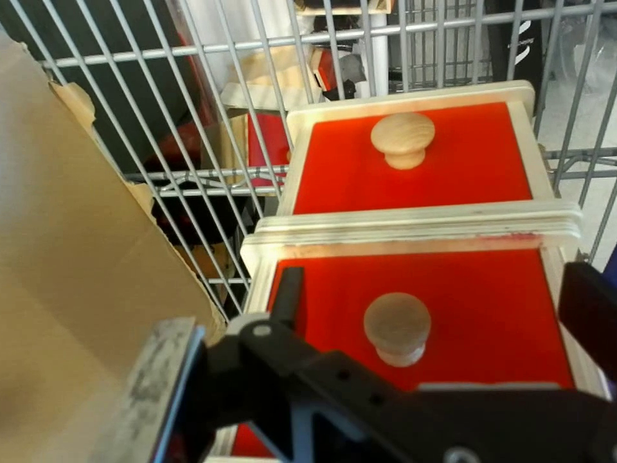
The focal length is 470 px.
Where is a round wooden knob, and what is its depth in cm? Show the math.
Position in the image: (403, 130)
Endpoints: (388, 163), (412, 113)
Apparent size = sqrt((412 - 388)^2 + (163 - 113)^2) = 55 px
True size ≈ 2.9 cm
Depth = focal length * true size / apparent size = 470 * 2.9 / 55 = 24.8 cm
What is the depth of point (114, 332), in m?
0.38
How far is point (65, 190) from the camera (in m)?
0.32
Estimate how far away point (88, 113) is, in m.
0.32
